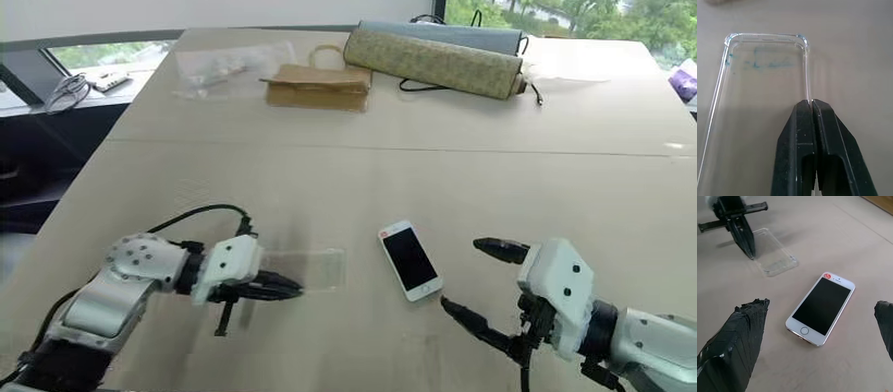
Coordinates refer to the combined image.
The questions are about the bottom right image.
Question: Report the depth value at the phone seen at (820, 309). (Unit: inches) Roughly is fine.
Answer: 9 in.

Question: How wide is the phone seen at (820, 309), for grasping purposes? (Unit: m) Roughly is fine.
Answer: 0.06 m.

